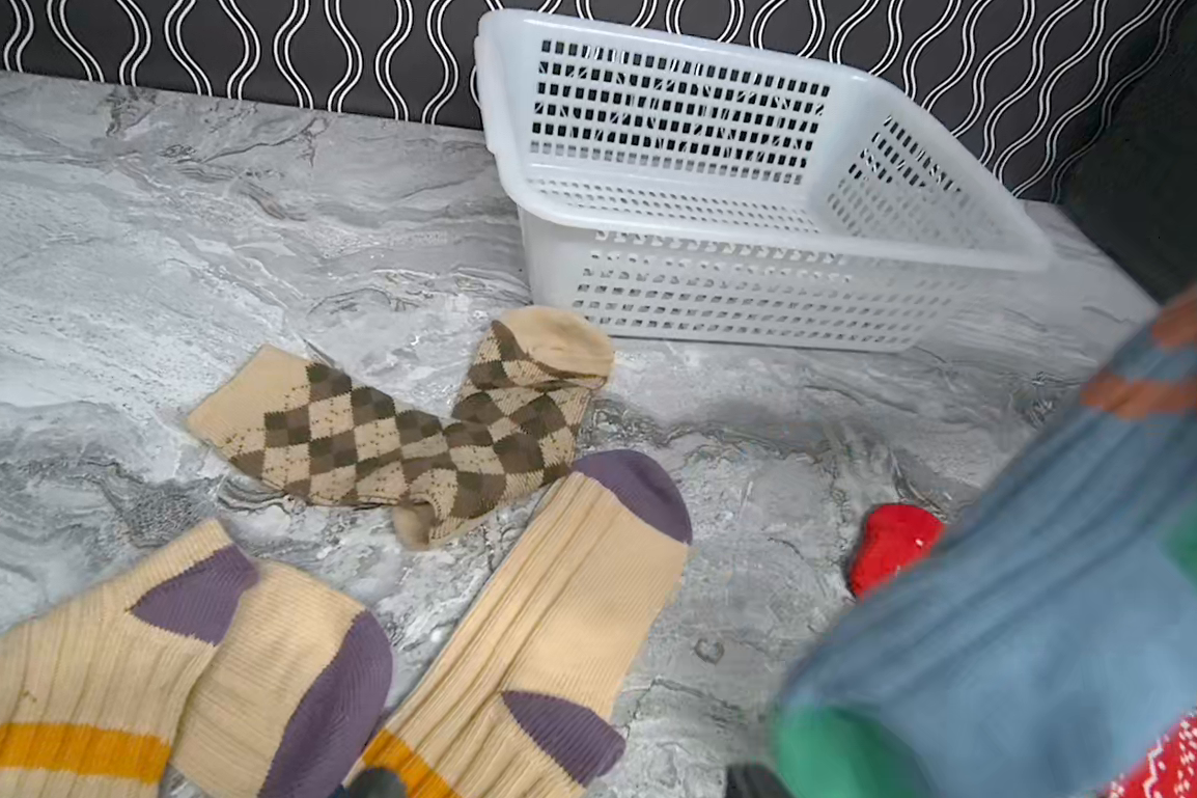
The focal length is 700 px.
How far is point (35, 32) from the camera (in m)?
0.536
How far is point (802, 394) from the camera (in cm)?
46.0
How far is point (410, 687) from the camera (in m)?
0.286
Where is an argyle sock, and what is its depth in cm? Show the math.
Location: (308, 430)
Opposite edges: (234, 463), (584, 411)
Size in the image = √((584 - 234)² + (463 - 411)²) = 354 px
Actual size ≈ 17.6 cm
Depth = focal length × actual size / size in the image = 700 × 17.6 / 354 = 34.8 cm
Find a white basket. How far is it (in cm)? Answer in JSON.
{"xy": [744, 196], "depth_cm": 62.0}
